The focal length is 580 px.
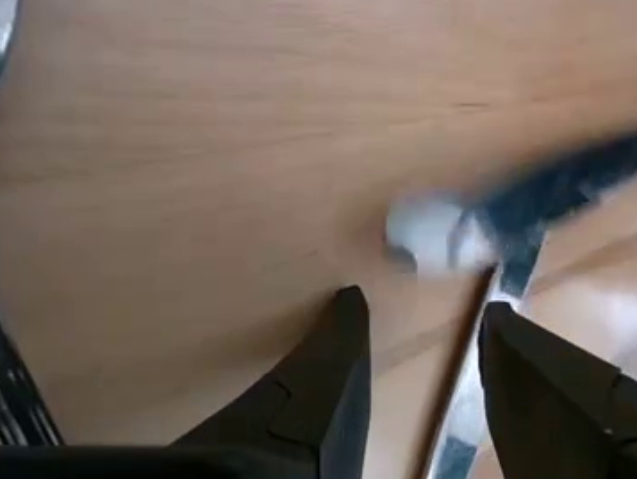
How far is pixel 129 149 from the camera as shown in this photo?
3.22 inches

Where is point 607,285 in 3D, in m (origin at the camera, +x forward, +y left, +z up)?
(0.186, -0.097, -0.015)

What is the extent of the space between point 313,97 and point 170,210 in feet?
0.097

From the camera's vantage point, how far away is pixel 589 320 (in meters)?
0.186

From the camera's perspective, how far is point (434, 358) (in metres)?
0.140

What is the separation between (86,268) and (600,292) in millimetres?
162

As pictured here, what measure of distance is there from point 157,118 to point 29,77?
1.6 centimetres

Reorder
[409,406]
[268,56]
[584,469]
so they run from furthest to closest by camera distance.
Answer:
[409,406] > [268,56] > [584,469]

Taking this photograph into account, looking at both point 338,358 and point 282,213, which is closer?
point 338,358

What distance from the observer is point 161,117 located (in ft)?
0.271

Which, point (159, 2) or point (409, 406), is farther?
point (409, 406)

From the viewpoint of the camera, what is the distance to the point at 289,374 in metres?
0.075

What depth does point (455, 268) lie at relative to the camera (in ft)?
0.439

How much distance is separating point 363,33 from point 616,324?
15.7cm

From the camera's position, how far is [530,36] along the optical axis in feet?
0.407

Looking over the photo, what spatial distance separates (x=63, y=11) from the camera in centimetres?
7.2

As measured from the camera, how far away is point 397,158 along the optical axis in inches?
4.39

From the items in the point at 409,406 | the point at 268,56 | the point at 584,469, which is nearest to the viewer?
the point at 584,469

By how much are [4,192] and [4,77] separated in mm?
14

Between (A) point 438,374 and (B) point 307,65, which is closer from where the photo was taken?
(B) point 307,65

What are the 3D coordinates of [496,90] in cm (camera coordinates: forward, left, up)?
(12.3, -3.9, 3.2)

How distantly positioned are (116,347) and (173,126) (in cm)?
3.4

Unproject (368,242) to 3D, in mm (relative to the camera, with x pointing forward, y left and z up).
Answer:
(114, -10, -1)
